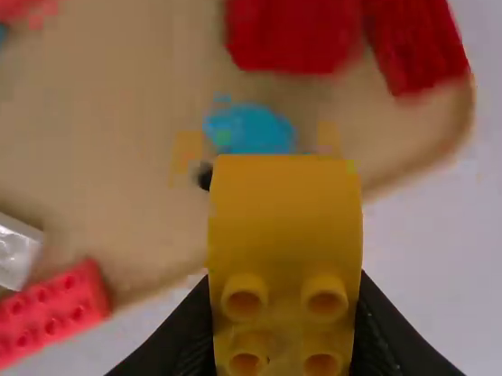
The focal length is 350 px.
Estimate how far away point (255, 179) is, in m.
0.078
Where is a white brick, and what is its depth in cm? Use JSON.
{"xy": [5, 250], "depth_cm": 17.4}
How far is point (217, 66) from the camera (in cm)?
17.7
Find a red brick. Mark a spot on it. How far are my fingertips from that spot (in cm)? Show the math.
Where the fingertips would meet: at (284, 290), depth ≈ 9.5 cm
Red brick: at (54, 312), depth ≈ 17.8 cm
Forward = object depth − fingertip depth = 17.8 − 9.5 = 8.3 cm
Right of the fingertips ≈ -11.7 cm
Down from the fingertips ≈ 4.2 cm
Total distance = √(forward² + right² + down²) = √(8.3² + (-11.7)² + 4.2²) = 14.9 cm
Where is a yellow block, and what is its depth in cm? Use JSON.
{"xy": [285, 224], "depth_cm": 7.2}
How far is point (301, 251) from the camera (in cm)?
7.2
